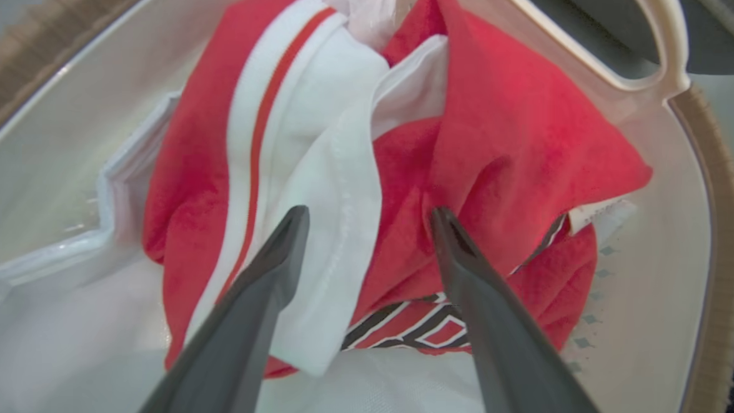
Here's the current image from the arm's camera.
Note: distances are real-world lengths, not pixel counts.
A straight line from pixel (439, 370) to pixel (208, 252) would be 0.139 m long.
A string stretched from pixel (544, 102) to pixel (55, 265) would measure 0.168 m.
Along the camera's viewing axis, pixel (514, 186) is 0.101 m out.
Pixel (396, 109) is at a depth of 0.103 m.
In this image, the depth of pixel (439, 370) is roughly 0.173 m.
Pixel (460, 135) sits 0.097 m from the camera.
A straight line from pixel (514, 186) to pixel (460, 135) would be 0.025 m long.
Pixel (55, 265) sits 0.091 m from the camera.
